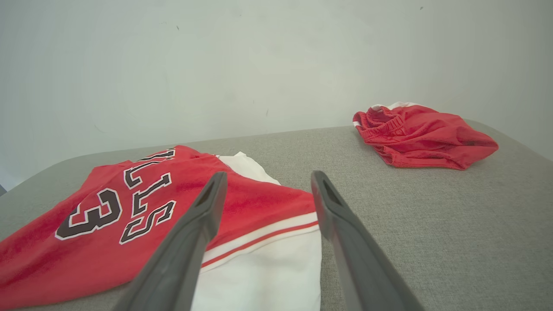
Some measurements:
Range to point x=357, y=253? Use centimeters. 6.8cm
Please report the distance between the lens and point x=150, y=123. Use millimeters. 630mm
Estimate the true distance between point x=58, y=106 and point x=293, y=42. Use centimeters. 75.5cm
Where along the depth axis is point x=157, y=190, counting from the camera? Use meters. 0.225m
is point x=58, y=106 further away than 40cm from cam yes
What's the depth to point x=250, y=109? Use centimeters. 58.3cm
